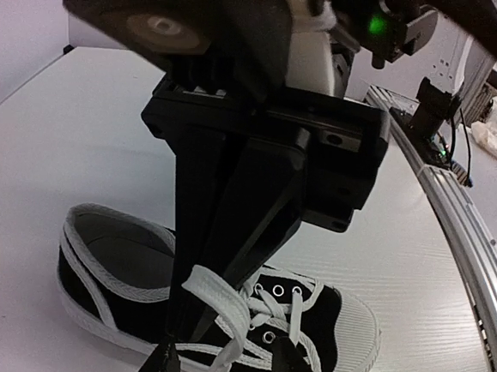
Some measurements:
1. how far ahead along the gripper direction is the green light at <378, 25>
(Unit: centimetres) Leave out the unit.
11.3
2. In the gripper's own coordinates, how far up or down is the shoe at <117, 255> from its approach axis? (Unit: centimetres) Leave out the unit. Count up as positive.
-3.0
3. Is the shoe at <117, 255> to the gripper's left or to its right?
left
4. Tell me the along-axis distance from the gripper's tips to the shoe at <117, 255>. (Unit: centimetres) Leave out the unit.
9.8
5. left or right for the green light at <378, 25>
right
